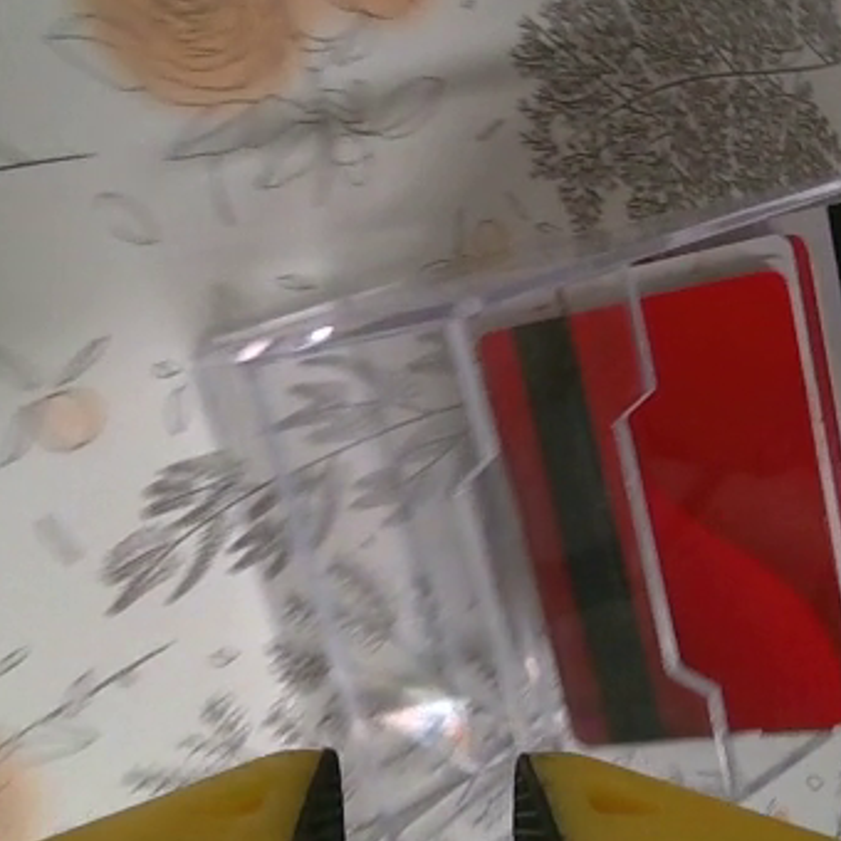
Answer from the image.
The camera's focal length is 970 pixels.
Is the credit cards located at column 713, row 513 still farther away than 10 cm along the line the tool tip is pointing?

no

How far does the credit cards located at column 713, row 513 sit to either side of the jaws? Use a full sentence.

Relative to the jaws, the side-to-side position of the credit cards located at column 713, row 513 is 51 mm right.

